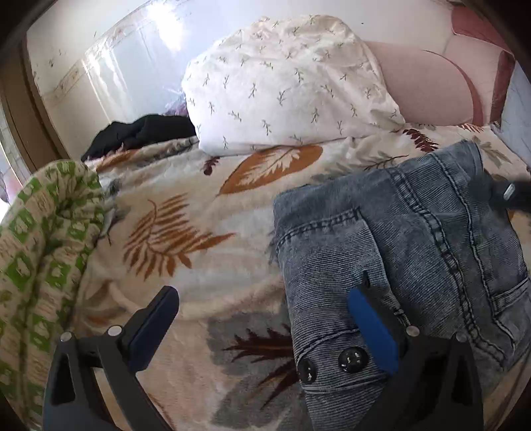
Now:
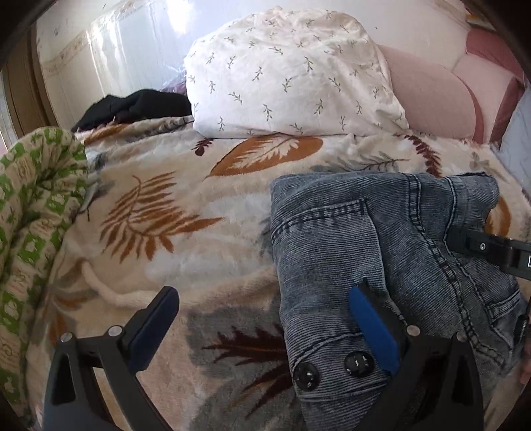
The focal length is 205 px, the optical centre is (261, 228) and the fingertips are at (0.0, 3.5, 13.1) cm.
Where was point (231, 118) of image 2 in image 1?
[233, 137]
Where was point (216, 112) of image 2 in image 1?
[218, 132]
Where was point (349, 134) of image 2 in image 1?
[348, 138]
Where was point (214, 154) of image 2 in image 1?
[221, 172]
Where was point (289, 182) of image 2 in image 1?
[287, 198]
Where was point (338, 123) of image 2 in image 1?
[335, 128]
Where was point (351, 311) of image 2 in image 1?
[349, 310]
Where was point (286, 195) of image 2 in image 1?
[286, 210]
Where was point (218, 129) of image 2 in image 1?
[222, 147]
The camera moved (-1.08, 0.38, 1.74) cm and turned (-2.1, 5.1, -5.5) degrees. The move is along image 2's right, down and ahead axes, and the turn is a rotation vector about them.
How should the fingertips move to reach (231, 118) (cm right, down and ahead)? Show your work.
Same point in image 1: (233, 137)
Lens distortion: too large to triangulate
Estimated depth ≈ 27.1 cm
Right of the camera ≈ -4.6 cm
Down from the camera ≈ -16.4 cm
From the fingertips = (right, down, depth) - fingertips = (-4.6, -16.4, 27.1) - (0.0, 3.5, 13.1) = (-4.6, -19.9, 14.0) cm
Between the fingers? no
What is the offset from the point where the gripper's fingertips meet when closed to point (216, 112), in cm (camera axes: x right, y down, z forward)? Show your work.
Same point in image 1: (218, 132)
Lens distortion: too large to triangulate
Estimated depth ≈ 27.2 cm
Right of the camera ≈ -7.0 cm
Down from the camera ≈ -17.8 cm
From the fingertips = (right, down, depth) - fingertips = (-7.0, -17.8, 27.2) - (0.0, 3.5, 13.1) = (-7.0, -21.3, 14.1) cm
Between the fingers? no
